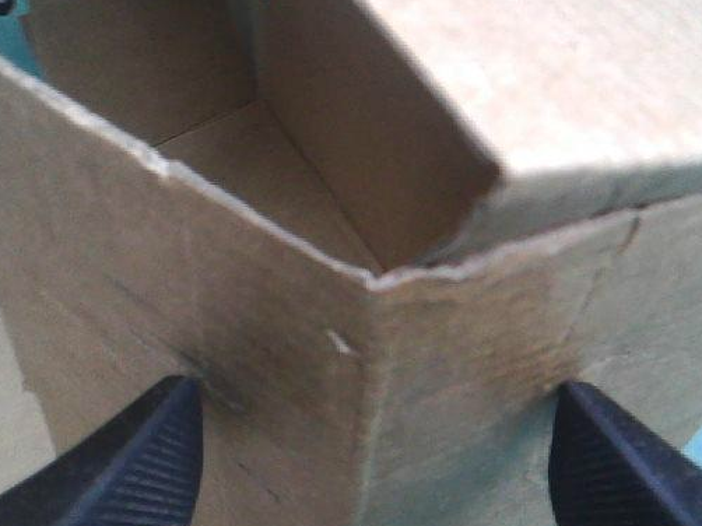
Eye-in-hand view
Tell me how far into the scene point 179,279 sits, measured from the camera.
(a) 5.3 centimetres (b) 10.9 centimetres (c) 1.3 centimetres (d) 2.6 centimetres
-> (b) 10.9 centimetres
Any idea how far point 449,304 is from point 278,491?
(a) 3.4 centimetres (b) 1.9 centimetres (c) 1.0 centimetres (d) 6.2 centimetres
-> (d) 6.2 centimetres
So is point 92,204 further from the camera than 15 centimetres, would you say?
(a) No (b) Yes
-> (a) No
